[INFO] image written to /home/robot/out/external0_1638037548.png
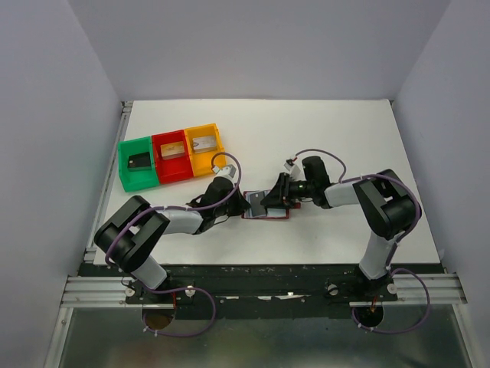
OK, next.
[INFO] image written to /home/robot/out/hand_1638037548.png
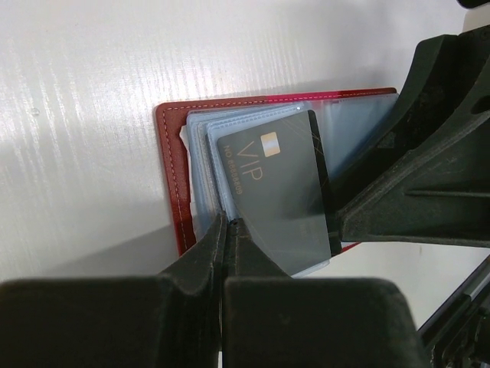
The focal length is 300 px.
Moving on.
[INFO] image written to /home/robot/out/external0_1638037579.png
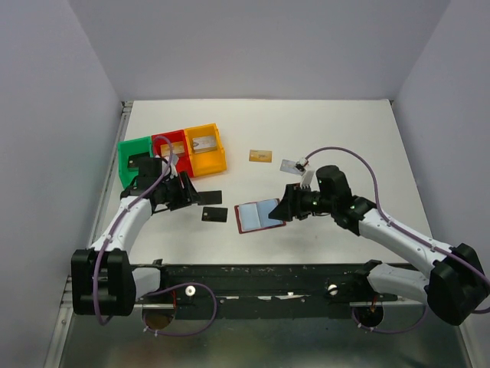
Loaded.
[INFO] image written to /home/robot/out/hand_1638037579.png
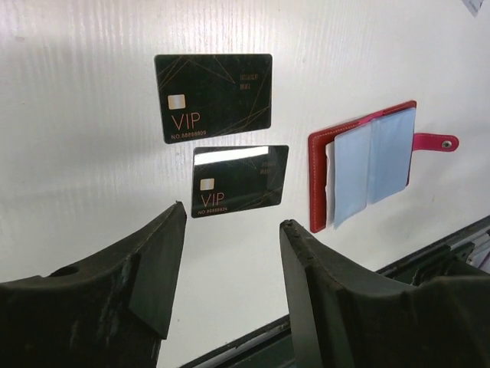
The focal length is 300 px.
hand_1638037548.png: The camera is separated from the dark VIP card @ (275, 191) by 15.4 cm.
